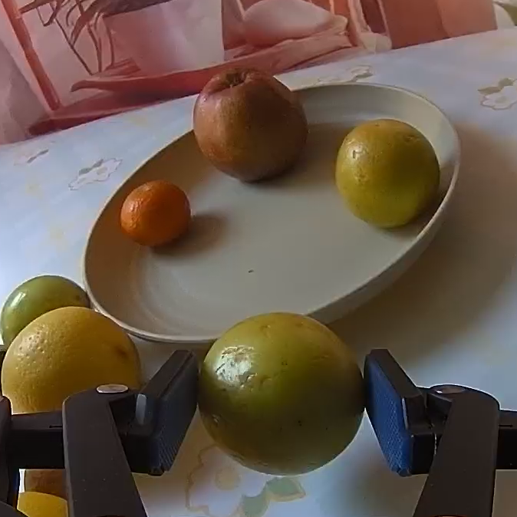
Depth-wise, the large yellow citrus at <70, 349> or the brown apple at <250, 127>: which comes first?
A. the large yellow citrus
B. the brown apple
A
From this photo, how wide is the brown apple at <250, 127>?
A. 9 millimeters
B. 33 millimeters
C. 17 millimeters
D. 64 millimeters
D
